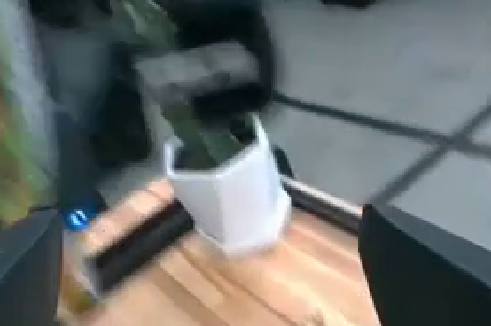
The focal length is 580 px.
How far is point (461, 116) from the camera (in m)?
2.237
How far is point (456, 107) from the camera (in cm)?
230.0
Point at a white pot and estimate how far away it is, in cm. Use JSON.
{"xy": [234, 199], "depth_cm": 69.7}
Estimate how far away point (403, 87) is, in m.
2.599
